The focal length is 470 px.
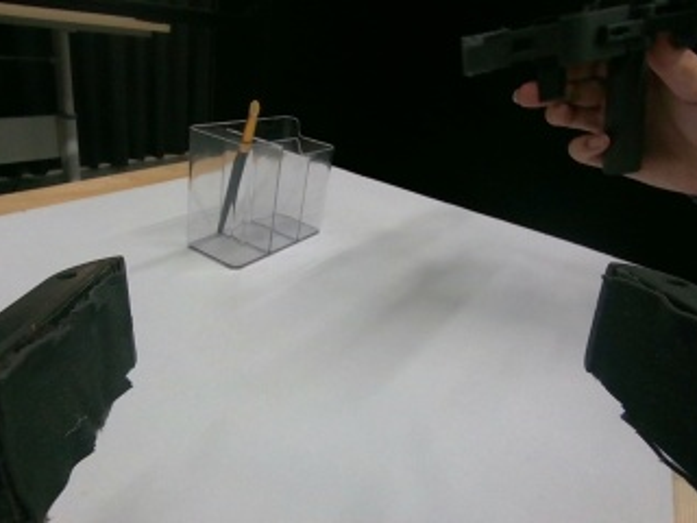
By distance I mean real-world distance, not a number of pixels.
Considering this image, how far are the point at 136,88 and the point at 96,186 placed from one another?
2069 millimetres

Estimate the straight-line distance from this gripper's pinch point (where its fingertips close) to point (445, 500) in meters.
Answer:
0.153

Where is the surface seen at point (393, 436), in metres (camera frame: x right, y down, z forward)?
(0.023, 0.092, 0.249)

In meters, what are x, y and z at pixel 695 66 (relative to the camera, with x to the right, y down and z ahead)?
(0.202, -0.114, 0.289)

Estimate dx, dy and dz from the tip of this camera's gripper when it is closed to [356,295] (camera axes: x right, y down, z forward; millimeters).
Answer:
(4, 19, 262)

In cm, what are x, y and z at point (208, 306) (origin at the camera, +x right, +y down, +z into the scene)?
(-9.8, 3.1, 32.4)

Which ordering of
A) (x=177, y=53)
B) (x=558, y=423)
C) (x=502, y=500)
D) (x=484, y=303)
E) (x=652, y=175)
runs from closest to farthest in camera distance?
(x=502, y=500), (x=558, y=423), (x=652, y=175), (x=484, y=303), (x=177, y=53)

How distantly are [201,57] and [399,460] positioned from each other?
2.692 m

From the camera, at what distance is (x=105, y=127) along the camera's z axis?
220.6 centimetres

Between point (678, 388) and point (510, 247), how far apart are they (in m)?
0.476

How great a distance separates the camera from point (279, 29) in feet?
4.039

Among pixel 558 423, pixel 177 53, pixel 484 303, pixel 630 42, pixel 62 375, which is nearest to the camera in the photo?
pixel 62 375

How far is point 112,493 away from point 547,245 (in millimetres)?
505

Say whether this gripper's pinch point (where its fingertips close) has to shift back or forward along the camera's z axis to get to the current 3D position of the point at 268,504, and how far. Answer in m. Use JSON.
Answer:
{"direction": "forward", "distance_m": 0.086}

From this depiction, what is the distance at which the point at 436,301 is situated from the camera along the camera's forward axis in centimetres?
39.0

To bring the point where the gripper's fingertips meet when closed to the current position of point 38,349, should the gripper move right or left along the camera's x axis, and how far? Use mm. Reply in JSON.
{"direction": "left", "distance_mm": 44}

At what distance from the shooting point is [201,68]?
2522mm

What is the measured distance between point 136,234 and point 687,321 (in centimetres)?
40.7

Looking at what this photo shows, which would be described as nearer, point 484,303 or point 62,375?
point 62,375

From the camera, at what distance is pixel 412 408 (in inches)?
10.66

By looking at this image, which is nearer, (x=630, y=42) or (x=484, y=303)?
(x=630, y=42)

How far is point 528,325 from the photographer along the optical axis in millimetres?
381

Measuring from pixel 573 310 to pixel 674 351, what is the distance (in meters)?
0.378

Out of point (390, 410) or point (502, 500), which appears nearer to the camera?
point (502, 500)

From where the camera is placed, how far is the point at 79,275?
0.080 meters

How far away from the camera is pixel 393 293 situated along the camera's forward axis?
1.279ft

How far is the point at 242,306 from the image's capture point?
332mm
